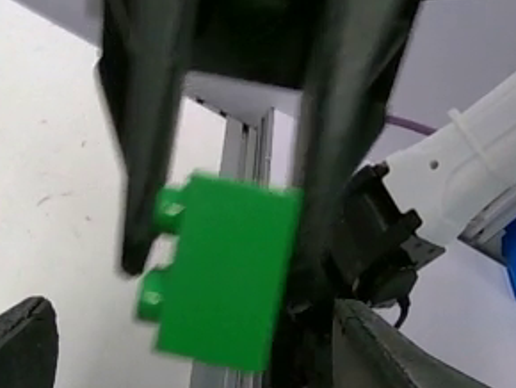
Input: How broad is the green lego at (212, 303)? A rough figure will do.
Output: ~19 mm.
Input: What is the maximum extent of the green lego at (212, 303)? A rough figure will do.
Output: ~31 mm.
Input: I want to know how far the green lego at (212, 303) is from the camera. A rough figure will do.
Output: ~120 mm.
